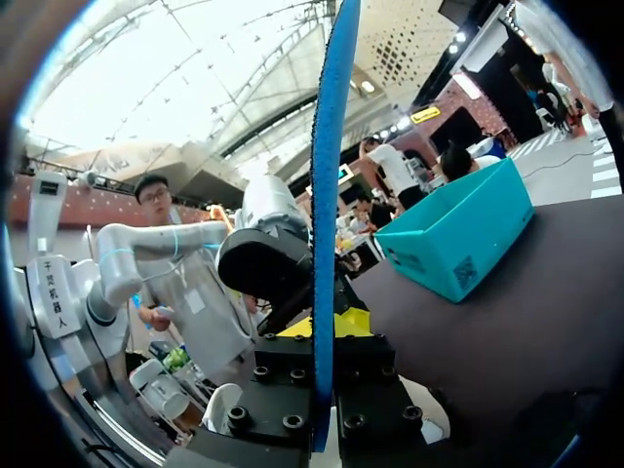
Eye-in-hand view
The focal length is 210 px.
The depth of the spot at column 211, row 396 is 1303 mm.
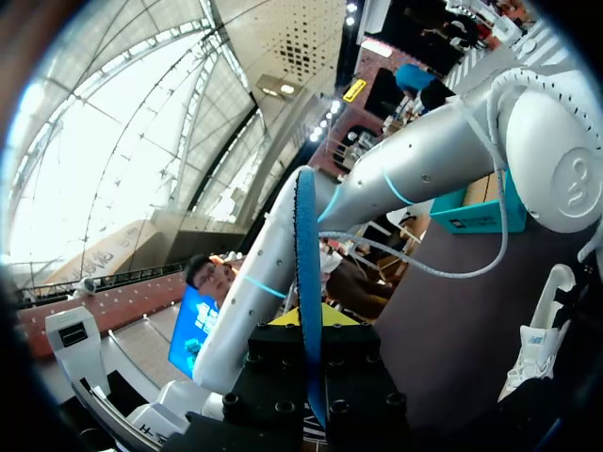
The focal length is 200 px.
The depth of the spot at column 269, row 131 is 6012 mm.
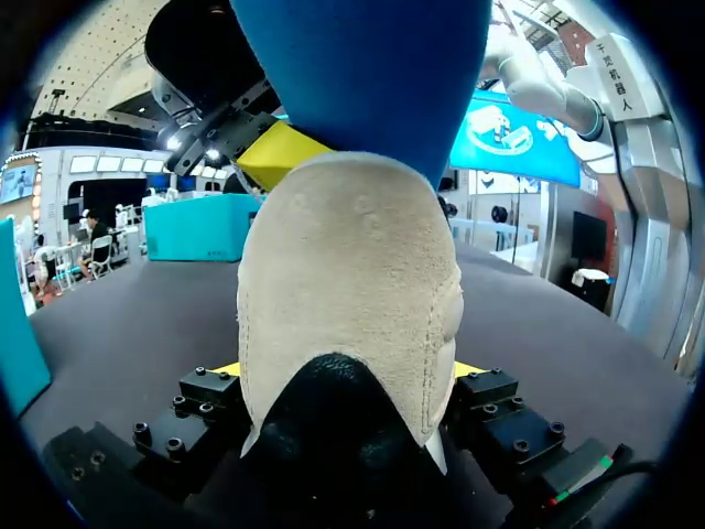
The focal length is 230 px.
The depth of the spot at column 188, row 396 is 66 mm.
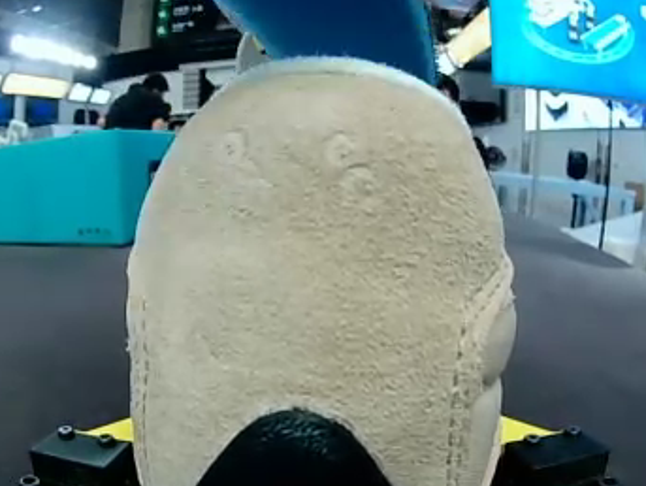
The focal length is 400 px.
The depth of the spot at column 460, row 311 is 55 mm.
